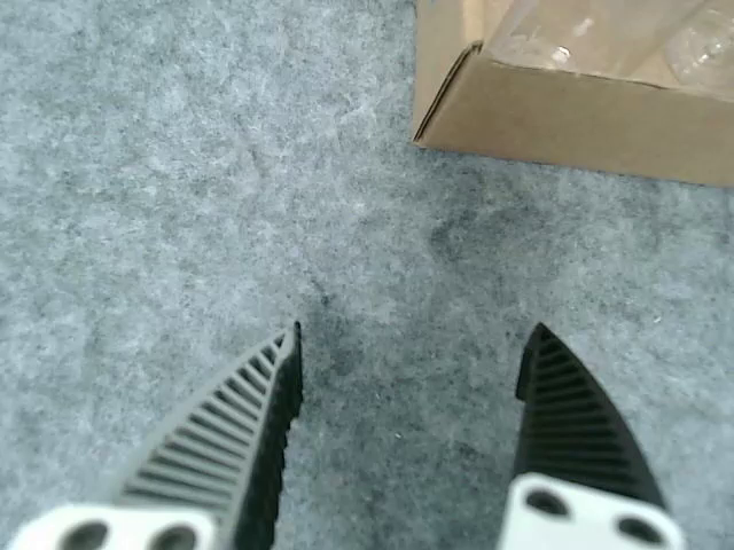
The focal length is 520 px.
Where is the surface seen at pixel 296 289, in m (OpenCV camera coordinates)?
(-0.021, 0.003, 0.162)

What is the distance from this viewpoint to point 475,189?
17.4 centimetres

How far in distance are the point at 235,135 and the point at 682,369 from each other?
0.542ft

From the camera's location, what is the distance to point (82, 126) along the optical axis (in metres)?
0.164

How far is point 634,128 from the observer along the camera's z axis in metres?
0.166

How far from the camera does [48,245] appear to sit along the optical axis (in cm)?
15.7

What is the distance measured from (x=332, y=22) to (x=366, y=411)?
131 millimetres

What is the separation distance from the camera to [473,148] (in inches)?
6.91

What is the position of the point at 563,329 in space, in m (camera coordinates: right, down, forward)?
(0.064, 0.016, 0.168)

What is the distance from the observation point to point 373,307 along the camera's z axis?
163 millimetres

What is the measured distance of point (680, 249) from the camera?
0.179 m

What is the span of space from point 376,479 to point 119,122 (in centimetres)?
13.7

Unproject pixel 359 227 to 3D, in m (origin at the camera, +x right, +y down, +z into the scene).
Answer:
(-0.002, -0.017, 0.167)

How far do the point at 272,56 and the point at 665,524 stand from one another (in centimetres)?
16.4

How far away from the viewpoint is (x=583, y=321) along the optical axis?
17.0cm

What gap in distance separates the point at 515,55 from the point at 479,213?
0.161 feet

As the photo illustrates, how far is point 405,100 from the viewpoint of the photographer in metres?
0.177

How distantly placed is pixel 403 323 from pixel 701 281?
0.344 feet
